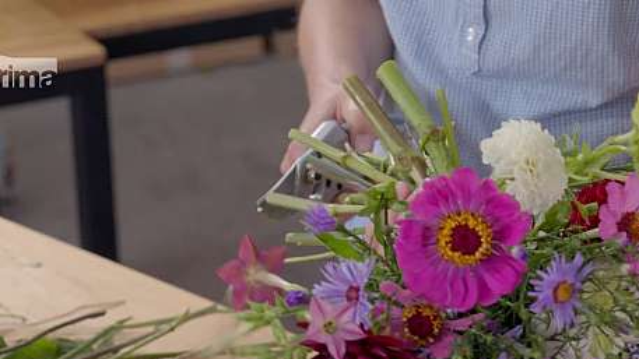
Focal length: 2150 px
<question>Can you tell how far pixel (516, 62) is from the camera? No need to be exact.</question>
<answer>The camera depth at pixel (516, 62) is 5 feet.</answer>
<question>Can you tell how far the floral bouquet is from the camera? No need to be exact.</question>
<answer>The camera depth at the floral bouquet is 4 feet.</answer>
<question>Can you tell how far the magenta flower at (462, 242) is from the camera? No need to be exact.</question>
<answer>The camera depth at the magenta flower at (462, 242) is 4 feet.</answer>
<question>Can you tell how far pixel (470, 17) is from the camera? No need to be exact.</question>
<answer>The camera depth at pixel (470, 17) is 6 feet.</answer>
